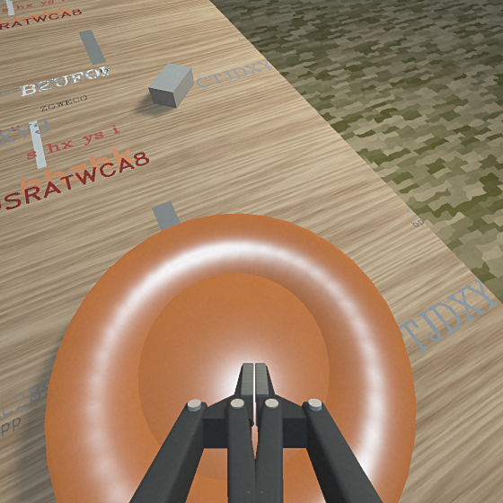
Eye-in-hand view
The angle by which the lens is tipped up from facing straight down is 28 degrees.
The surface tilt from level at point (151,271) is 14 degrees.
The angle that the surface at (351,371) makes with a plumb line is 69 degrees.
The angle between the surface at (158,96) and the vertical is 0 degrees.
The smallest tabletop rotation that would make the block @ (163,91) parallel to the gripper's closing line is 73 degrees.
